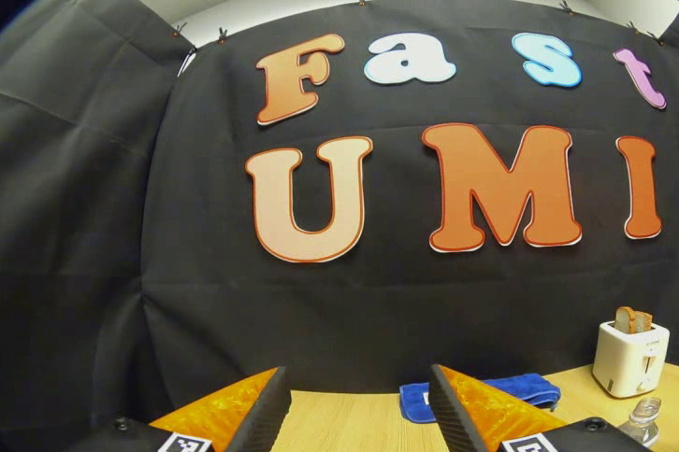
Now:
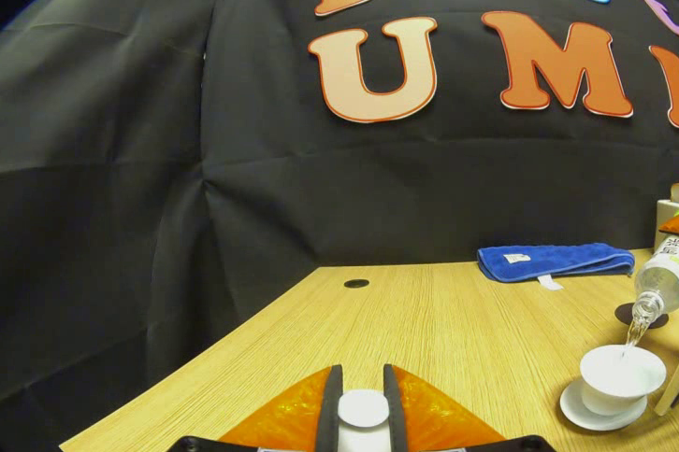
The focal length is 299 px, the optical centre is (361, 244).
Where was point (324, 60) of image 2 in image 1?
[258, 184]
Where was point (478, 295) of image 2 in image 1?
[384, 436]
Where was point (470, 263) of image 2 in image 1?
[394, 396]
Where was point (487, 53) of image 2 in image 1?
[422, 183]
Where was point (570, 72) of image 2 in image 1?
[513, 199]
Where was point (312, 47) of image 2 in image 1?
[249, 165]
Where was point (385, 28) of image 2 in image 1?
[320, 150]
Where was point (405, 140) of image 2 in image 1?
[330, 283]
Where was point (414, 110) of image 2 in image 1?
[339, 254]
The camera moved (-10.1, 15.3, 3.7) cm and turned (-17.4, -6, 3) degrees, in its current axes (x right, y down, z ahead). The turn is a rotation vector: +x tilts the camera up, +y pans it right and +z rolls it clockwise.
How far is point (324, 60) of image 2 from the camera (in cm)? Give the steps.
Same point in image 1: (258, 184)
Lens distortion: too large to triangulate
Estimated depth ≈ 58.4 cm
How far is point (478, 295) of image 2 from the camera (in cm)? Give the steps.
Same point in image 1: (384, 436)
Lens distortion: too large to triangulate
Estimated depth ≈ 51.5 cm
